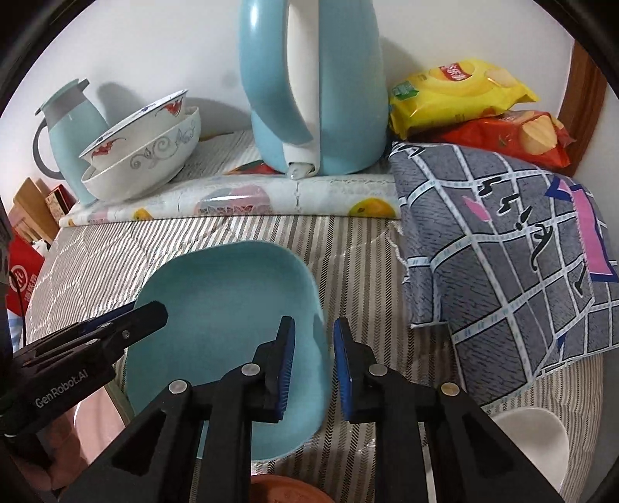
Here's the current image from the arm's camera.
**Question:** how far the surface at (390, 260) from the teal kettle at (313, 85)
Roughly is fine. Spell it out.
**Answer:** Fifteen centimetres

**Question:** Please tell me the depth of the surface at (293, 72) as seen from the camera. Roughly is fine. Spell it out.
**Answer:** Thirteen centimetres

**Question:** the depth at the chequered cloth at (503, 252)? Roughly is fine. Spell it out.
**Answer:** Twelve centimetres

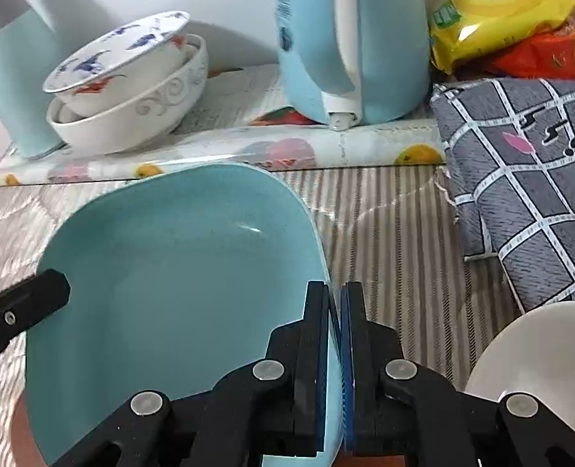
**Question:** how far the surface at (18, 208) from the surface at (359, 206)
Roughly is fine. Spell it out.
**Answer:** Forty-two centimetres

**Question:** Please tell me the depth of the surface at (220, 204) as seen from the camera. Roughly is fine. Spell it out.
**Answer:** Seventeen centimetres

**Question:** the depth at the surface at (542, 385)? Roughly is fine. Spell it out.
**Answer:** Eighteen centimetres

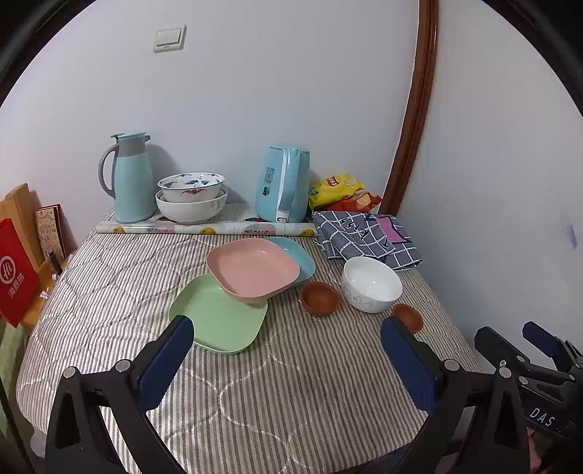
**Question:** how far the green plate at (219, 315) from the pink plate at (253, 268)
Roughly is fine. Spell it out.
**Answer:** Eleven centimetres

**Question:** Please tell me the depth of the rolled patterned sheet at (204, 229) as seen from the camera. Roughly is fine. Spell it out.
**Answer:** Fifty centimetres

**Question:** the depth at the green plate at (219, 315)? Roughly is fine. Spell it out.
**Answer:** Thirty-four centimetres

